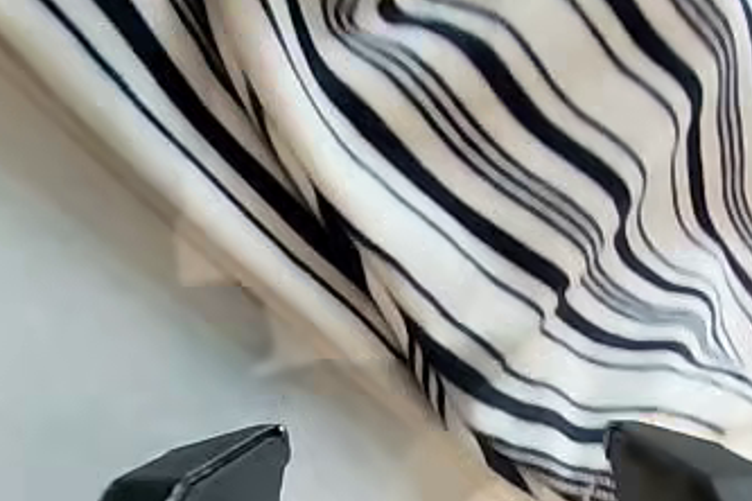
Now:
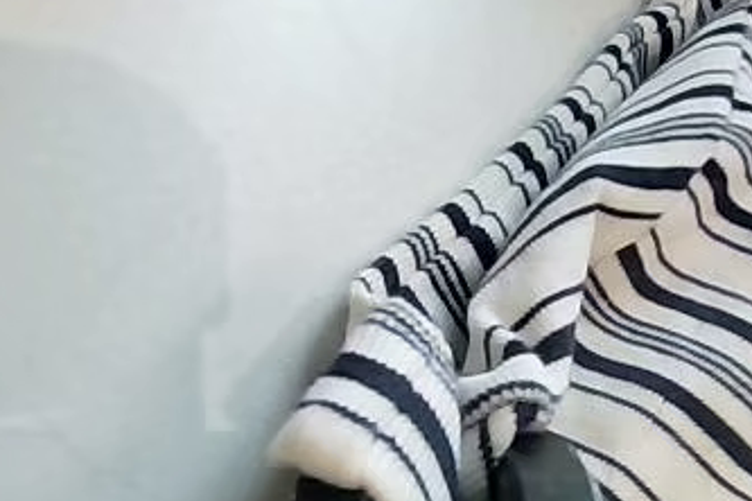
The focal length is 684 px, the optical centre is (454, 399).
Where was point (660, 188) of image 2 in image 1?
out of view
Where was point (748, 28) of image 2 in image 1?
out of view
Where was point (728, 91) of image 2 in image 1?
out of view
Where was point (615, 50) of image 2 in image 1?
out of view
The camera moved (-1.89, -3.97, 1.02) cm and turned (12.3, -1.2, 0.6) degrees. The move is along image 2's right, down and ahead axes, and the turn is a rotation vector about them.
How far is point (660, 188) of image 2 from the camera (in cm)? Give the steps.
In image 1: out of view, so can't triangulate
Estimated depth ≈ 12.1 cm
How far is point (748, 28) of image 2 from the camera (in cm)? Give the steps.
In image 1: out of view, so can't triangulate
Estimated depth ≈ 15.0 cm
